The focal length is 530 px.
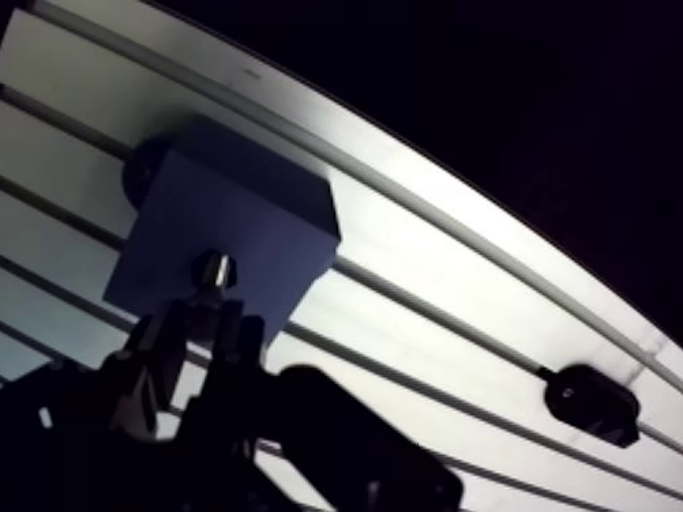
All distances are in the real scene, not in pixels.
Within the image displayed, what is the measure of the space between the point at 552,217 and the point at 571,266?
0.125 ft

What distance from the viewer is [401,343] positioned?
1.033 feet

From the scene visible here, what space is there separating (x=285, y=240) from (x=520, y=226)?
151 mm

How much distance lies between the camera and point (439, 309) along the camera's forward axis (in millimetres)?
314

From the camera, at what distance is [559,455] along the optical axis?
1.259 feet

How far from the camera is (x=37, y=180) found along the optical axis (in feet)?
0.81

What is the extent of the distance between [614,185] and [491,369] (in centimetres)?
14.3

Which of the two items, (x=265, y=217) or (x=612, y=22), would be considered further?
(x=612, y=22)

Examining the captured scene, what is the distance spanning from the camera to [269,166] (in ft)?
0.75

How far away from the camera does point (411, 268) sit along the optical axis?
0.29m

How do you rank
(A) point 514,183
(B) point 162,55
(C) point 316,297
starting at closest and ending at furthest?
1. (B) point 162,55
2. (A) point 514,183
3. (C) point 316,297

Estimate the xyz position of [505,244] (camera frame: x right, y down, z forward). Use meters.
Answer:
(0.094, -0.007, 0.291)

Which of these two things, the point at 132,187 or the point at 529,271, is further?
the point at 529,271

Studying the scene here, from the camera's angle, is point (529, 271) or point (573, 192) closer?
point (573, 192)

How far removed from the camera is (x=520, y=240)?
0.29m

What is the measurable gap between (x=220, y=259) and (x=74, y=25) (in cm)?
15.1

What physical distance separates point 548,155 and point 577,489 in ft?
1.05

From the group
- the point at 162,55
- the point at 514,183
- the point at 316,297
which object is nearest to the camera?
the point at 162,55

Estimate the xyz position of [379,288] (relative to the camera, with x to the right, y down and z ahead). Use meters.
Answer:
(0.022, 0.018, 0.302)

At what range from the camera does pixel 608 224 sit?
0.29m

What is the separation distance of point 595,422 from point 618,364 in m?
0.05

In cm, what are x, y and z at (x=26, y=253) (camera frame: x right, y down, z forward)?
(-18.4, -0.2, 26.8)

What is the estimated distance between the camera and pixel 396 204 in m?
0.28
